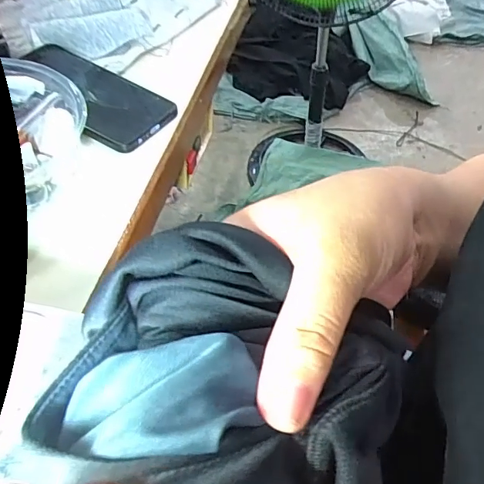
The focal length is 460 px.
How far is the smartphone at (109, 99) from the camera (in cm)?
44.2
